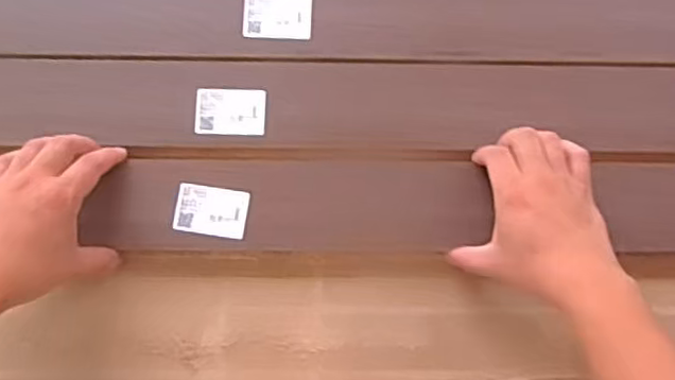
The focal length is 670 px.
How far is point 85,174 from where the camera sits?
1.774 feet

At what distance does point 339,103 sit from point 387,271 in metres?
0.162

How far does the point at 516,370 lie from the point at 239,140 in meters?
0.322

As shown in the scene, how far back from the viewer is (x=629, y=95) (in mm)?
618

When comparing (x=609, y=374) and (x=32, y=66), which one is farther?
(x=32, y=66)

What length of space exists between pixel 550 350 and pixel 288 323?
9.07 inches

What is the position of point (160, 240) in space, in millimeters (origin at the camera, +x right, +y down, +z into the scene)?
(-152, 43, 585)

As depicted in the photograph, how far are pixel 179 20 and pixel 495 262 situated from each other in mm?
355

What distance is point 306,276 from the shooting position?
0.596 m

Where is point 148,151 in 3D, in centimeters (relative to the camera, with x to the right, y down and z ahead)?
(-16.9, -3.5, 60.1)

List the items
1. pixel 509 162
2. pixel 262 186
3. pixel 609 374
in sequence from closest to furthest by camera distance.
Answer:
pixel 609 374 < pixel 509 162 < pixel 262 186

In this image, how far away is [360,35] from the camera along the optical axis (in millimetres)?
612

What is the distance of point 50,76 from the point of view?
619mm

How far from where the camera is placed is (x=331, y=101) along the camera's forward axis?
0.623 meters

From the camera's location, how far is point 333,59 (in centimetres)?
61.5

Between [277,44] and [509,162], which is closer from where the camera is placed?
[509,162]

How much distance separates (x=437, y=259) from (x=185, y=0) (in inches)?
12.98

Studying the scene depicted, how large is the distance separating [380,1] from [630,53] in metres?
0.242

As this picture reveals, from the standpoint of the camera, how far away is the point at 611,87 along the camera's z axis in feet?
2.031

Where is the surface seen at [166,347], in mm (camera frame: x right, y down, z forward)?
(-148, 136, 589)

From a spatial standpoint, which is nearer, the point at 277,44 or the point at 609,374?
the point at 609,374

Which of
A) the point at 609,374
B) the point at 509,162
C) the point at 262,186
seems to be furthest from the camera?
the point at 262,186

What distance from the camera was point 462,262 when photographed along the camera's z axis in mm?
571
